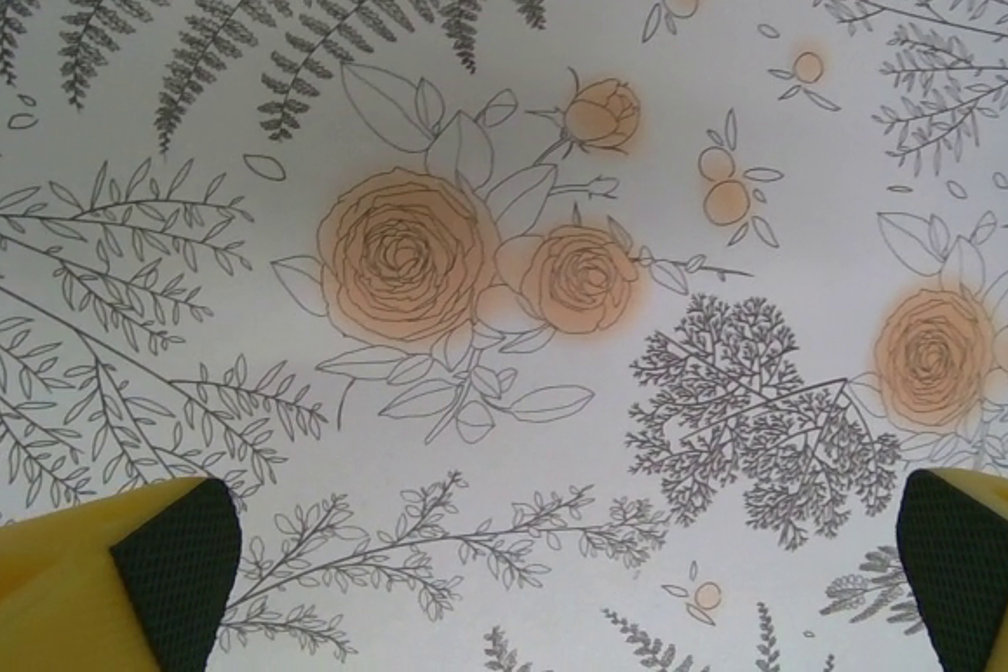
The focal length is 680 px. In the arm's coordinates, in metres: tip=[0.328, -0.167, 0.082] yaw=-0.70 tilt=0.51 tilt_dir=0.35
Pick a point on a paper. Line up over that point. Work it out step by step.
Paper: pixel (556, 211)
Where the gripper would land: (486, 399)
Gap right in the image ≈ 0.018 m
Gap up in the image ≈ 0.044 m
Image right, in the arm's axes = (cos(yaw), sin(yaw)) = (cos(-0.70), sin(-0.70)) = (0.765, -0.644)
Image up, in the arm's axes = (-sin(yaw), cos(yaw)) = (0.644, 0.765)
Move = gap right · image right + gap up · image up = 0.018 · (0.765, -0.644) + 0.044 · (0.644, 0.765) = (0.042, 0.022) m
Goal = tip + move = (0.328, -0.167) + (0.042, 0.022) = (0.370, -0.145) m
Length of the move = √(0.042² + 0.022²) = 0.047 m
Lined up to begin with (within 0.02 m)? 0.047 ≥ 0.02, so no
